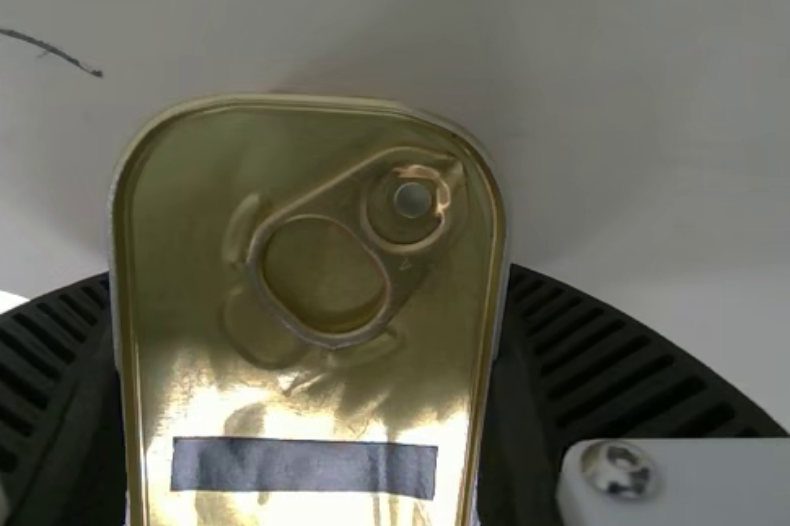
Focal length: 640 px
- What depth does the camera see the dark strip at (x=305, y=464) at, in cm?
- I'd estimate 9.3 centimeters.
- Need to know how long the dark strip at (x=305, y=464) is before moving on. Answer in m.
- I'd say 0.038 meters.
